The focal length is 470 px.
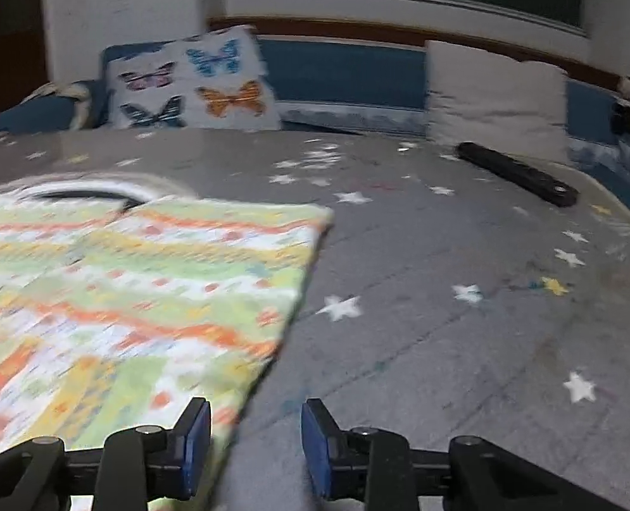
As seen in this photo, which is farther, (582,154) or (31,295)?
(582,154)

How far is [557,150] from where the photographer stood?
1.639 metres

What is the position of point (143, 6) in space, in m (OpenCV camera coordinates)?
(-0.726, -1.144, 1.805)

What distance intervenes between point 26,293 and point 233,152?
0.311m

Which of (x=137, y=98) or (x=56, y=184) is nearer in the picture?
(x=56, y=184)

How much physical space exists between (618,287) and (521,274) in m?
0.092

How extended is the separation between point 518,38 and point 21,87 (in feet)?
8.922

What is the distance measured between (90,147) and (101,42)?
68.39 inches

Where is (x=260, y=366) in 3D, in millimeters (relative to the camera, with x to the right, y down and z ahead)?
(-25, 51, 211)

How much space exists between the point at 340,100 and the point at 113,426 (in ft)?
5.900

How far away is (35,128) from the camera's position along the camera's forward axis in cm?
140.4

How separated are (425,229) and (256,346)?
0.663 feet

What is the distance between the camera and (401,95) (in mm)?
1798

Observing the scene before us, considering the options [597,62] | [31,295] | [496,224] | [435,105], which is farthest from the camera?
[597,62]

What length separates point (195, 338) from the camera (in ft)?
0.732

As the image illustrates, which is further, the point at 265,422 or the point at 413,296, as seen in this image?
the point at 413,296

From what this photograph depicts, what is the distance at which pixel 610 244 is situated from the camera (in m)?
0.387

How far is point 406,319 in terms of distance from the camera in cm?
26.6

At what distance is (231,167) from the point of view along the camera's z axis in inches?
18.71

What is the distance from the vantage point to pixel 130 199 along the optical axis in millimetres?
397

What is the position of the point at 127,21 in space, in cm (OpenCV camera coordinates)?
(-81.0, -108.9, 183.7)

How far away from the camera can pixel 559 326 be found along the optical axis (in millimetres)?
270

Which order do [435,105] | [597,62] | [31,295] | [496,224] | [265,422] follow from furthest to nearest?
[597,62], [435,105], [496,224], [31,295], [265,422]
